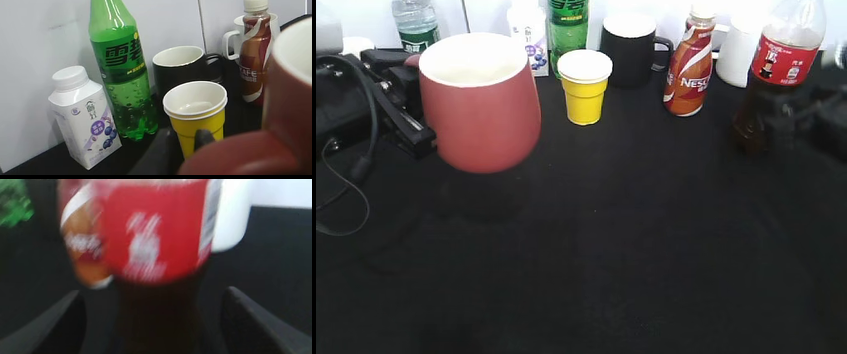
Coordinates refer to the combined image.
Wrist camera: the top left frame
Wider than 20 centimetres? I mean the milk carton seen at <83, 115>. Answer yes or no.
no
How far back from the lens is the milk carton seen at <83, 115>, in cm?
about 35.1 centimetres
